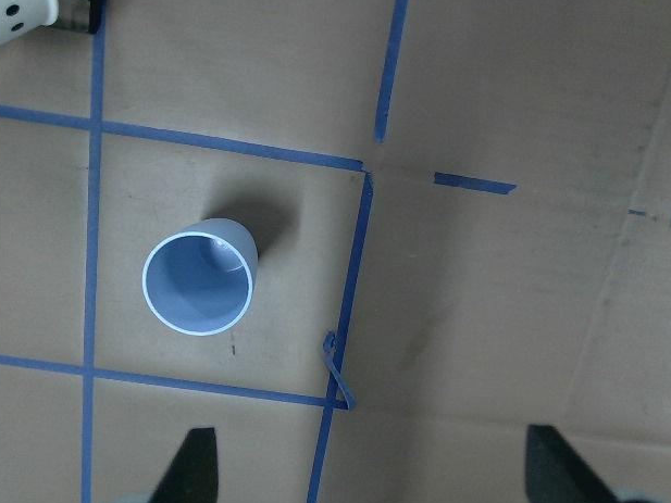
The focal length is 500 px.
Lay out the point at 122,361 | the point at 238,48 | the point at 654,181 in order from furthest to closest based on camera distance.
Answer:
the point at 122,361 > the point at 654,181 > the point at 238,48

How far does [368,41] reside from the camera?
16.20 inches

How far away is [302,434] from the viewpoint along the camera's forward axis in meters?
0.52

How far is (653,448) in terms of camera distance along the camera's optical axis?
1.723 ft

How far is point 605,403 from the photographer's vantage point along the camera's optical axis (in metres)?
0.51

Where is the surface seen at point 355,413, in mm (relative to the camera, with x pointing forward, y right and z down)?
(509, 20, 164)

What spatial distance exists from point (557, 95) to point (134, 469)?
546mm

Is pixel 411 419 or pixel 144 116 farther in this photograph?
pixel 411 419

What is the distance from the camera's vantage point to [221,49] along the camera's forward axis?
412 mm

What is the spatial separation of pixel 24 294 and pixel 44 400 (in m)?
0.11

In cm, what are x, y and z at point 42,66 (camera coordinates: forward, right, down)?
(41.4, -24.2, -15.3)

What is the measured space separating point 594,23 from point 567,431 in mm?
390

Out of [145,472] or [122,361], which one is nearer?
[122,361]

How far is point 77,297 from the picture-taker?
47.1cm

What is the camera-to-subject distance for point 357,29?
1.341 ft

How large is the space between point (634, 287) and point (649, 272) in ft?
0.06

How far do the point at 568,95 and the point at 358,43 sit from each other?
183 mm

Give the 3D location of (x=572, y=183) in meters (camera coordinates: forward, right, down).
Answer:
(0.445, 0.210, -0.061)

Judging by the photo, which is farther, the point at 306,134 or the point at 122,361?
the point at 122,361

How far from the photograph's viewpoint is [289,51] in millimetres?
413

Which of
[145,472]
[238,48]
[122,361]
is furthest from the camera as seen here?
[145,472]

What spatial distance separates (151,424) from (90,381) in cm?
7.3

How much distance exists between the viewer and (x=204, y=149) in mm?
435
